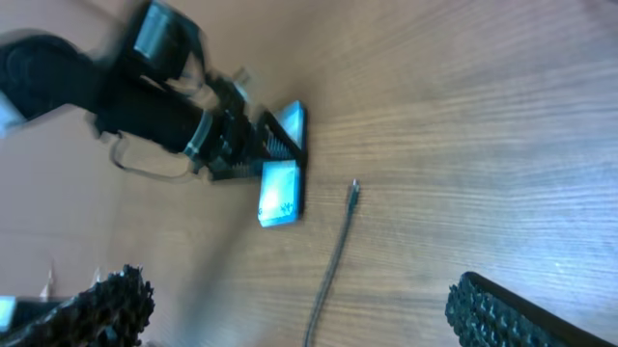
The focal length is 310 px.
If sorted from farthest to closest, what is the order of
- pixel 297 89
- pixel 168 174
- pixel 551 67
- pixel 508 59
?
pixel 168 174, pixel 297 89, pixel 508 59, pixel 551 67

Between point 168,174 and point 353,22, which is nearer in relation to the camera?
point 353,22

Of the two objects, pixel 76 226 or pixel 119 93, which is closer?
pixel 119 93

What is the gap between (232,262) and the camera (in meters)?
0.449

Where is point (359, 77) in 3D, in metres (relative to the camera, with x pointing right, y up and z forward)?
(0.063, 0.112, 0.370)

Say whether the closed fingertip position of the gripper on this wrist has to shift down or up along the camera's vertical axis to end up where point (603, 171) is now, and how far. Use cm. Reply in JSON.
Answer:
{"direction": "up", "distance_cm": 3.5}

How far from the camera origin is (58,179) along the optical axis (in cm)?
80.0

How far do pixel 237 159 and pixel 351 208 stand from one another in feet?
0.428

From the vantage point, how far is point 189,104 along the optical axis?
30.9 centimetres

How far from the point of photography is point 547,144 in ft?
0.733

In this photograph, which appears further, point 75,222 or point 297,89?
point 75,222

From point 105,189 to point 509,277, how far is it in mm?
959

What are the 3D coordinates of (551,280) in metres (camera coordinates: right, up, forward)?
(0.160, -0.070, 0.202)

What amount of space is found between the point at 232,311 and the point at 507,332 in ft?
1.334

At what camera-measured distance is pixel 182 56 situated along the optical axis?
0.291m

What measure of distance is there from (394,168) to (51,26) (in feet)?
3.092

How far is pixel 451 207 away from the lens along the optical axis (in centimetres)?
25.8

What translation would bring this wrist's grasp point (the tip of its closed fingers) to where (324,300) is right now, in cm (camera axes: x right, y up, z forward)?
(1.9, -9.7, 22.7)

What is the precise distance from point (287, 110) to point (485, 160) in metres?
0.265

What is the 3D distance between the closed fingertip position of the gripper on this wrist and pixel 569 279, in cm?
19.8

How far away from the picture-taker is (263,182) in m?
0.424

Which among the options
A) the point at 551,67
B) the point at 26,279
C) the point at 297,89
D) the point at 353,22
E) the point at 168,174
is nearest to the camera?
the point at 551,67

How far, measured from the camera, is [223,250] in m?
0.472

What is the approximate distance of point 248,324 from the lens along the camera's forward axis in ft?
1.283

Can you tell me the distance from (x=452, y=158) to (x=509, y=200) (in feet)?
0.185

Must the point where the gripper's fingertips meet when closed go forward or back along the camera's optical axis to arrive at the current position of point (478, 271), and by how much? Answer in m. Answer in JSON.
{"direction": "forward", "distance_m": 0.138}

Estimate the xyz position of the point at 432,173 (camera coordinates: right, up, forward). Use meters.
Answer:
(0.112, -0.002, 0.278)
